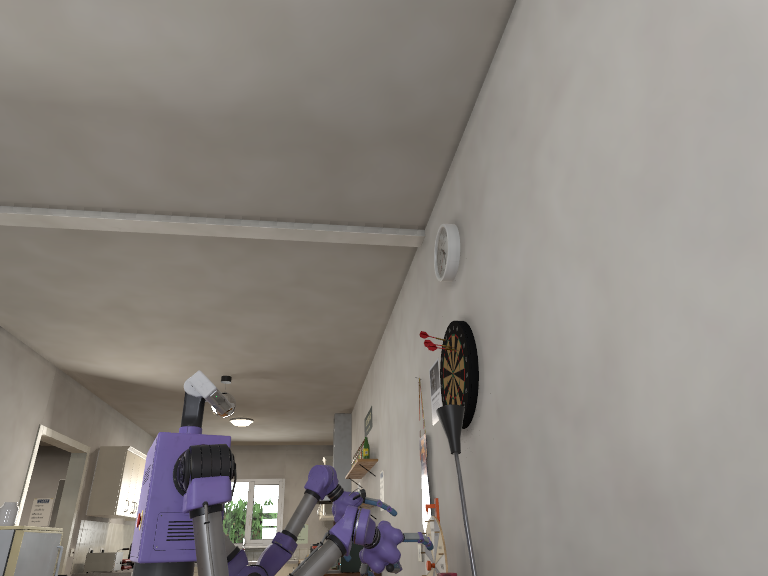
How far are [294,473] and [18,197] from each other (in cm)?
775.0

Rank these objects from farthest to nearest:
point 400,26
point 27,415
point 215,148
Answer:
point 27,415 > point 215,148 > point 400,26

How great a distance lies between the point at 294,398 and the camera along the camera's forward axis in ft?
21.497

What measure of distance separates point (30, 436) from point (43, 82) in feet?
12.912

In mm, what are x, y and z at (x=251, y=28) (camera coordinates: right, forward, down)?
(-466, 1847, -913)

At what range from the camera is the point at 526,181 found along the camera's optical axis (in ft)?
5.346

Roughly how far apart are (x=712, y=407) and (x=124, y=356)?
5.103m

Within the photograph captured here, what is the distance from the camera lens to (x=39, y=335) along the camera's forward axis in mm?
4427

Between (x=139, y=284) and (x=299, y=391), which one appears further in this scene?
(x=299, y=391)

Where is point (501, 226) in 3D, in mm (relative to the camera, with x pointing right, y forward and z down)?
(409, 1829, -214)

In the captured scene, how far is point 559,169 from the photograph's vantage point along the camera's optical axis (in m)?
1.413

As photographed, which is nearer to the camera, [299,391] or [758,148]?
[758,148]

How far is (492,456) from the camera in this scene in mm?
1825

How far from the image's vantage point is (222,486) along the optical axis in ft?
4.053

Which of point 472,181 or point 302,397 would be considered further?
point 302,397

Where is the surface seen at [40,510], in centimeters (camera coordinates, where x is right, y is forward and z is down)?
(-564.8, 863.7, 365.9)

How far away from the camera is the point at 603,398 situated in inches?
45.67

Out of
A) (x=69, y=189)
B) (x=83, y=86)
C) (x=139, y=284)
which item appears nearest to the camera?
(x=83, y=86)

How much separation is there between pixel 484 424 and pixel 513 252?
651mm

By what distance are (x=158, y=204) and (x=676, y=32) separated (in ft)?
8.223

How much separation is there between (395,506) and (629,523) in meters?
2.846

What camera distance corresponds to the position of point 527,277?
62.70 inches

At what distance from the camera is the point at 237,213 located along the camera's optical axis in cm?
287.3
